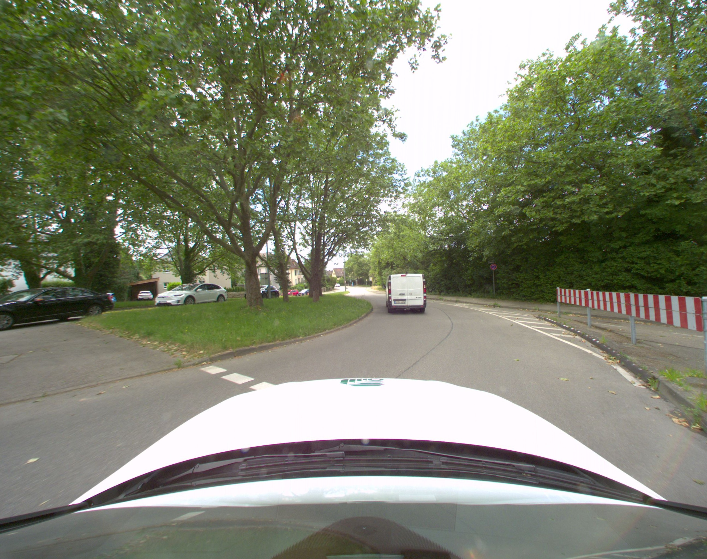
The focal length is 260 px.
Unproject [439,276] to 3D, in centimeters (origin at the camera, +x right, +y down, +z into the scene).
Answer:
(813, -14, 2657)

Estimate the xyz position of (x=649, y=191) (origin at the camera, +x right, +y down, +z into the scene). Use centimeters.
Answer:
(1060, -310, 964)

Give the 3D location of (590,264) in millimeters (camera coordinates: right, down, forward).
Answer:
(11502, -656, 13109)

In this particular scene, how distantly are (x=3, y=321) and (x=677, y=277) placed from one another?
24584mm

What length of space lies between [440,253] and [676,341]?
1934 cm

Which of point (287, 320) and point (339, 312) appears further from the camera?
point (339, 312)

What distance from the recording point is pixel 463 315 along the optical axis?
11.5 meters

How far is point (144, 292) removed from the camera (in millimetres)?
41578

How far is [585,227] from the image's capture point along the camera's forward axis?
44.3 feet

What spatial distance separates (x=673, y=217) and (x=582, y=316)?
480cm

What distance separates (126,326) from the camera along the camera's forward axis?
7.43m

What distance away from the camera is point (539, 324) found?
910 cm

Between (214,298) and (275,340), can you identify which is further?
(214,298)

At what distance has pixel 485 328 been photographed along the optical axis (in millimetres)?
8246

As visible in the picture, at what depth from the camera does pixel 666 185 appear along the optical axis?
9.76 m

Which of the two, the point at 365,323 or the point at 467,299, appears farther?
the point at 467,299

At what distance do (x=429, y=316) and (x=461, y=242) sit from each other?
40.4ft

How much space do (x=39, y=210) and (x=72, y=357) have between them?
1646cm

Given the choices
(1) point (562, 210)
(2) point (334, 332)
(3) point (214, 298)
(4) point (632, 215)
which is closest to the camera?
(2) point (334, 332)

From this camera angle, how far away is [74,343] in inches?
238

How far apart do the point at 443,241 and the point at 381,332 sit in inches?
664

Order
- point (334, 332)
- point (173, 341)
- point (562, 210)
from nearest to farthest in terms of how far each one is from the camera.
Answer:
point (173, 341) < point (334, 332) < point (562, 210)

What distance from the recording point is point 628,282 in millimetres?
11600
